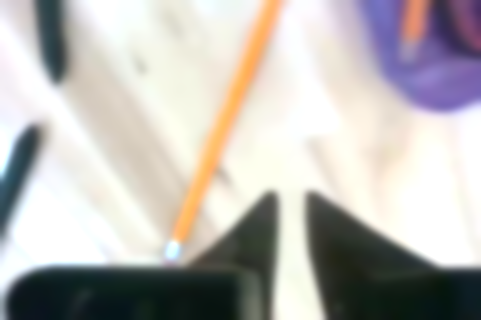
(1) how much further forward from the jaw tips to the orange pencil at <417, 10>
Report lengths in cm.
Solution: About 6.3 centimeters
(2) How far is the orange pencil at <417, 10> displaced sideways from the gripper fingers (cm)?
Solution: Right 6.2 centimeters
